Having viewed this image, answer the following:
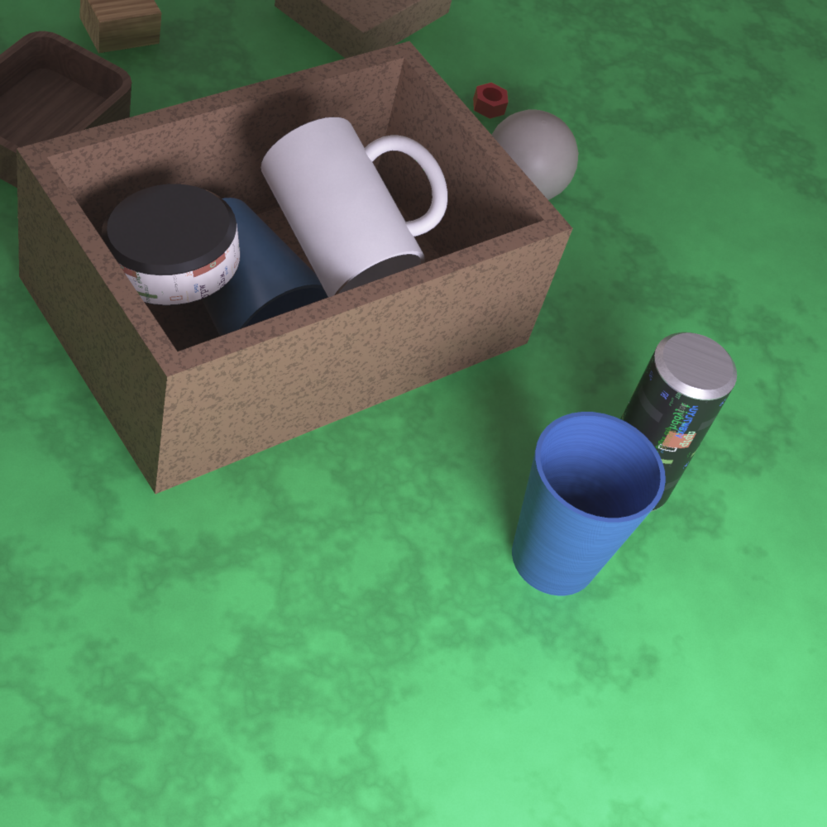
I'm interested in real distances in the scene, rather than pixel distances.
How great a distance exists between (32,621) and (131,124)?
32.5cm

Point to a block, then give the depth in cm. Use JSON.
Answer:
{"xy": [121, 23], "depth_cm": 116.5}

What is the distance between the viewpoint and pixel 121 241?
3.055ft

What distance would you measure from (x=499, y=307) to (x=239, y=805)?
0.377m

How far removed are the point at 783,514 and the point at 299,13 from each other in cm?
57.3

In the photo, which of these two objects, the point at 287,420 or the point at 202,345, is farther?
the point at 287,420

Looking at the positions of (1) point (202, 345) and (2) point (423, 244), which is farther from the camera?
(2) point (423, 244)

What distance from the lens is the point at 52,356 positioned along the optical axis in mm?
992

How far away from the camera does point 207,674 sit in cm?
87.5

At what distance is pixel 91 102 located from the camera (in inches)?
44.91

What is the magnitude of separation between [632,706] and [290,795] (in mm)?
220

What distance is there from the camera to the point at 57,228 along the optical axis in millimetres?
922

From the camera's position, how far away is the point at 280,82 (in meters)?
1.020

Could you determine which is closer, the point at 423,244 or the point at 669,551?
the point at 669,551

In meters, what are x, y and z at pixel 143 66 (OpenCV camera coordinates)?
(-0.214, -0.274, 1.181)

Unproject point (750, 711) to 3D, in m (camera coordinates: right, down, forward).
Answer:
(0.210, 0.186, 0.931)

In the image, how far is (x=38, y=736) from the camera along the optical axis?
832 mm

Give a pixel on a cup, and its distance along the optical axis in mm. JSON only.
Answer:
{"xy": [595, 484], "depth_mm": 952}

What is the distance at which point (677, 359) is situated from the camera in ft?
3.004
